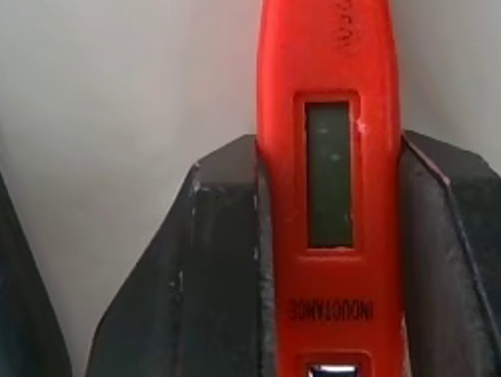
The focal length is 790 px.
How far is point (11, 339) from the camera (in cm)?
9.0
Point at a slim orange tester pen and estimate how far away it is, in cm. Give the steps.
Pixel: (323, 121)
Edges: (258, 97), (396, 94)
Size in pixels = sqrt((396 - 258)^2 + (97 - 94)^2) = 138 px
Real size: about 1.6 cm
Distance from the camera = focal length * real size / size in pixels = 790 * 1.6 / 138 = 9.2 cm
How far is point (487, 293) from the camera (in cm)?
6.6
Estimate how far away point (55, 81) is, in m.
0.101
